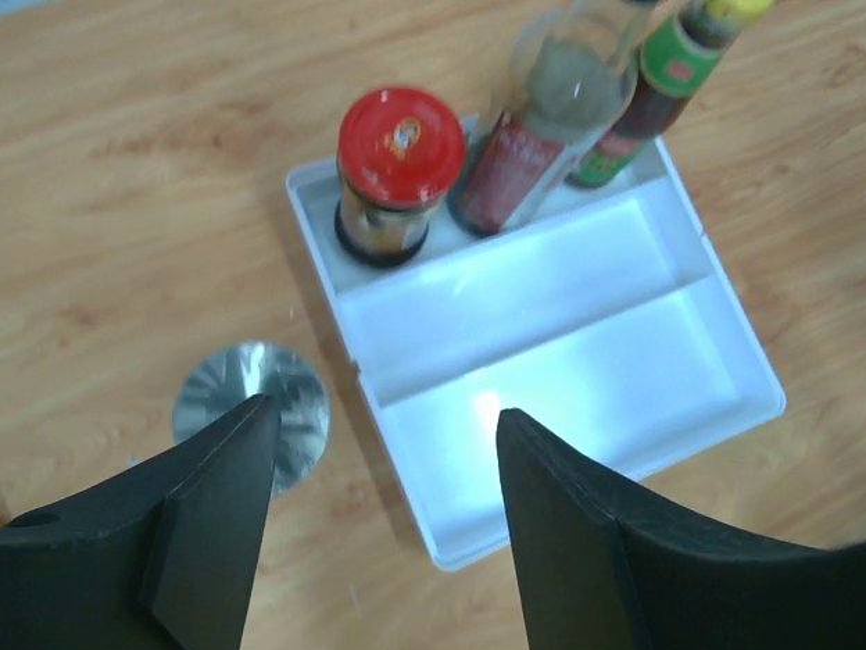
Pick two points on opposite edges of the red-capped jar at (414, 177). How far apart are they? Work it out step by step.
Physical span ≈ 6.0 cm
Edges: (340, 176), (456, 179)
Span in the image = √((456 − 340)² + (179 − 176)²) = 116 px
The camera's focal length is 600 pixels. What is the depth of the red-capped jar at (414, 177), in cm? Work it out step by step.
Distance from the camera = focal length × physical span / span in the image = 600 × 6.0 / 116 = 31.0 cm
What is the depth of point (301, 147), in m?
0.45
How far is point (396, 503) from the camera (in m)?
0.41
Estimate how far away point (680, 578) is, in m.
0.05
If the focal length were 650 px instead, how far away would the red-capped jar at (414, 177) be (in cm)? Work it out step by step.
Distance from the camera = focal length × physical span / span in the image = 650 × 6.0 / 116 = 33.6 cm
